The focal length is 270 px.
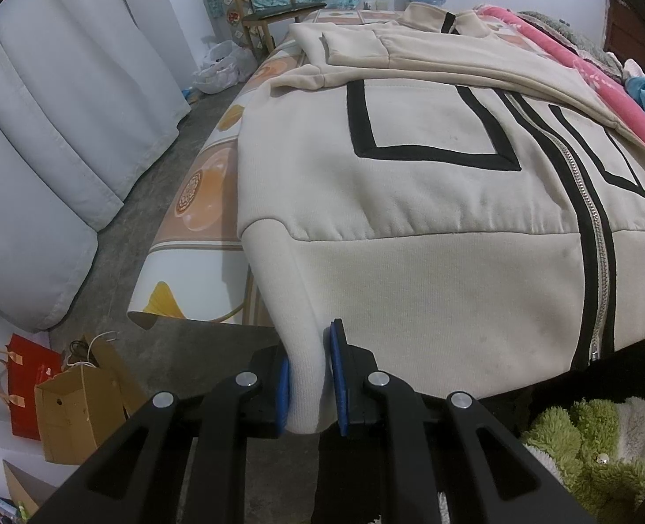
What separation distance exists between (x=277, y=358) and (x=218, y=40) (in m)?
2.178

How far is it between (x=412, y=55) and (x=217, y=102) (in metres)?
1.406

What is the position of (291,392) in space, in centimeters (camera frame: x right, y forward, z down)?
(-1.1, 9.0, 4.7)

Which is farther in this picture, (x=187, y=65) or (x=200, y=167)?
(x=187, y=65)

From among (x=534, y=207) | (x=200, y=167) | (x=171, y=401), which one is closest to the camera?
(x=171, y=401)

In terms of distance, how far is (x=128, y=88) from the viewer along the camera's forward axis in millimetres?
817

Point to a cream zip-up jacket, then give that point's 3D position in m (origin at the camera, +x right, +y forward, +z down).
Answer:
(421, 211), at (0.051, 0.133, -0.026)

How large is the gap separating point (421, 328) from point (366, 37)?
0.319m

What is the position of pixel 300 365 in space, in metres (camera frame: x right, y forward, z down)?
(-0.008, 0.093, 0.037)

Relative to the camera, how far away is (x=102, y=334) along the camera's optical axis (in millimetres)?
655

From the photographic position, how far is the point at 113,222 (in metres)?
0.894

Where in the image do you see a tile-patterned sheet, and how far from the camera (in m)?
[205, 202], 0.167 m

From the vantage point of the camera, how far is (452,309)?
12.2 cm

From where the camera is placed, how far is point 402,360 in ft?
0.388

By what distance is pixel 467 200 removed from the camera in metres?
0.130

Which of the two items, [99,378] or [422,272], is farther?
[99,378]

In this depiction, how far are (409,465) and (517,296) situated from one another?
11.4cm

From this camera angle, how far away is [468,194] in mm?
131

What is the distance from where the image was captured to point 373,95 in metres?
0.192
